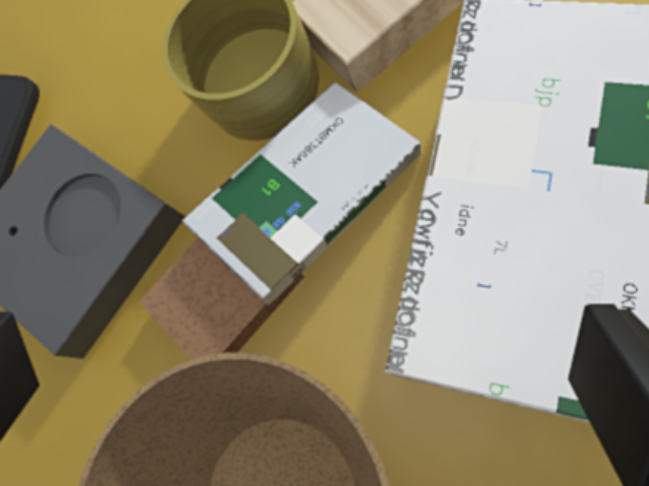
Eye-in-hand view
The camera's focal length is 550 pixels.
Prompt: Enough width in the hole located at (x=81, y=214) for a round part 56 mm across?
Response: Nope.

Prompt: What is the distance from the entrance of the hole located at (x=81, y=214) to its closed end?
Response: About 3 mm.

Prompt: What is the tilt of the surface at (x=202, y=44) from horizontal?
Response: About 88 deg.

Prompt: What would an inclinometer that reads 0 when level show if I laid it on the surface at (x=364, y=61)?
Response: About 89 deg.

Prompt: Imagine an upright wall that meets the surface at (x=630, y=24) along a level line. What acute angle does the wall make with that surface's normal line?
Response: About 0 deg.

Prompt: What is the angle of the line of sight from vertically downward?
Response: About 22 deg.

